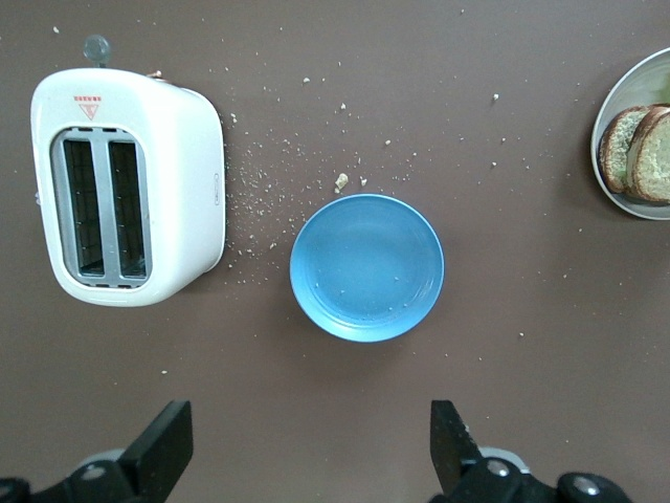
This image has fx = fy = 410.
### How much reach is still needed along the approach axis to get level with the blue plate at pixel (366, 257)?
The axial distance from the jaws to the blue plate at pixel (366, 257) is 37.8 centimeters.

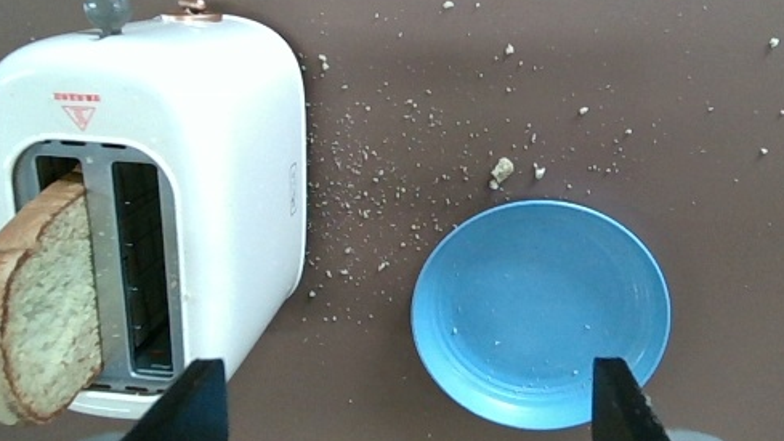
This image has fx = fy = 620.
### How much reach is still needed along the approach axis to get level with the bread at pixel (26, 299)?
The axial distance from the jaws to the bread at pixel (26, 299) is 11.9 centimeters.

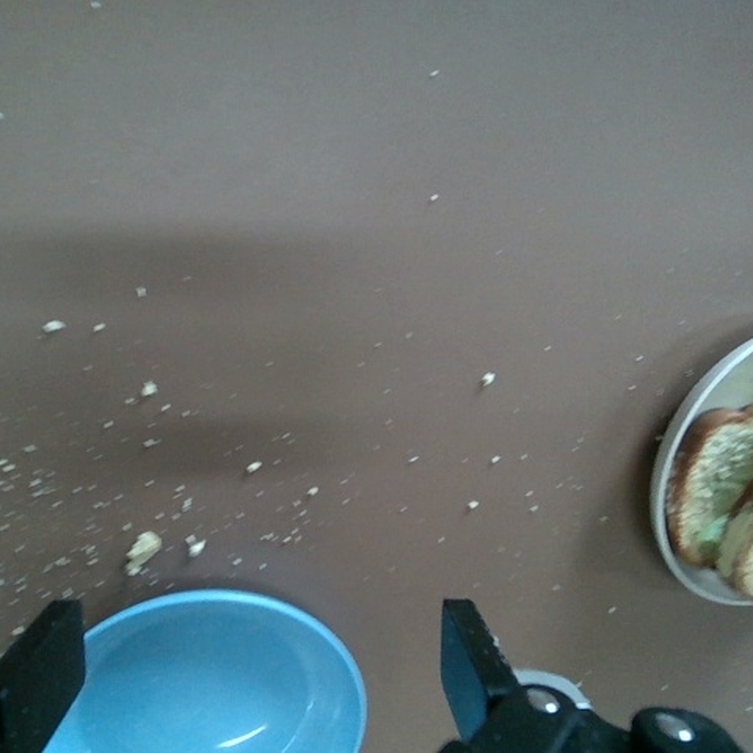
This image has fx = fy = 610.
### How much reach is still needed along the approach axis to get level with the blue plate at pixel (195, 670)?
The axial distance from the jaws to the blue plate at pixel (195, 670) is 18.2 centimeters.

